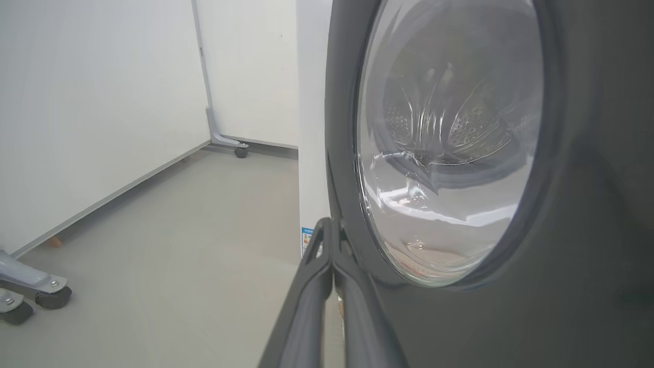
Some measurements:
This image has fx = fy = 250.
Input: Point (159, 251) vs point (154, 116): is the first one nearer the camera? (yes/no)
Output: Yes
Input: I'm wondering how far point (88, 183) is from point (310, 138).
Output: 725 mm
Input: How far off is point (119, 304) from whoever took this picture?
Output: 567 mm
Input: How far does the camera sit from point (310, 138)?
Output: 504 mm
